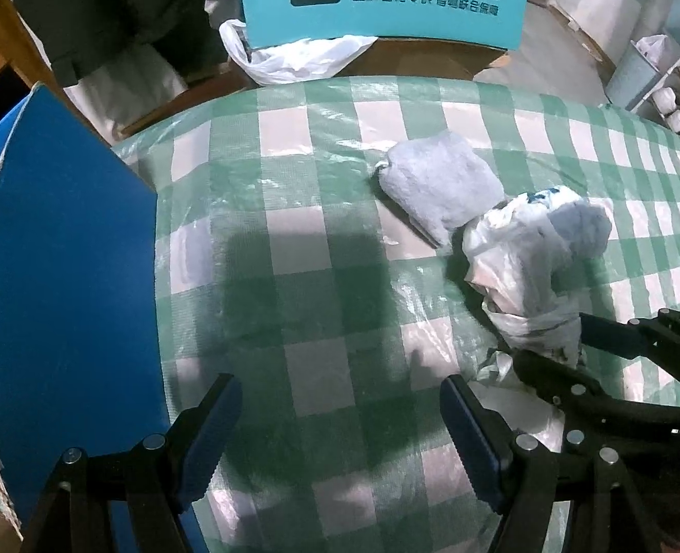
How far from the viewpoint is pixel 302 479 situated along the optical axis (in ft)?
0.42

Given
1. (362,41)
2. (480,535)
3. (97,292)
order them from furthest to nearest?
1. (362,41)
2. (480,535)
3. (97,292)

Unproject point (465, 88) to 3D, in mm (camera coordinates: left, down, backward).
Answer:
(-88, -134, -181)

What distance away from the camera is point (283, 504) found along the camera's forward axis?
124 mm

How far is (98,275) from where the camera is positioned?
103 millimetres

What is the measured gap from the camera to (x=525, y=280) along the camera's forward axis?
126 millimetres

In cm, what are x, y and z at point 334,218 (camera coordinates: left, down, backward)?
(0.3, -3.1, -16.5)

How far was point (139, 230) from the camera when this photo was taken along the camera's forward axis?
0.14 meters

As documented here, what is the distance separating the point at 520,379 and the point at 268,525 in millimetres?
152

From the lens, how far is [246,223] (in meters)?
0.16

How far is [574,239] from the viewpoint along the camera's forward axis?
130 millimetres

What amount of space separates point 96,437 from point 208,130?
173mm

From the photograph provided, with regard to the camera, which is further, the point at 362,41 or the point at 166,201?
the point at 362,41

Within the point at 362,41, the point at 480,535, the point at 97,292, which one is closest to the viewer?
the point at 97,292

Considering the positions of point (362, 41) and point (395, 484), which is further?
point (362, 41)

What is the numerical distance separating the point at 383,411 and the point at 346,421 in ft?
0.06

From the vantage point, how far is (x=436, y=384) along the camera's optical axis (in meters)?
0.15

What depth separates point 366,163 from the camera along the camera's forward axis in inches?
6.82

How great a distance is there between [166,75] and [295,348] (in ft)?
2.16

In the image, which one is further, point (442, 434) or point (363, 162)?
point (363, 162)

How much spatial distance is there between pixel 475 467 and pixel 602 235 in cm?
14.5

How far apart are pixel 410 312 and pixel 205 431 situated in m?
0.12

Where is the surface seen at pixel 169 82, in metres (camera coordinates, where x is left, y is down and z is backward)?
(0.352, -0.410, -0.493)
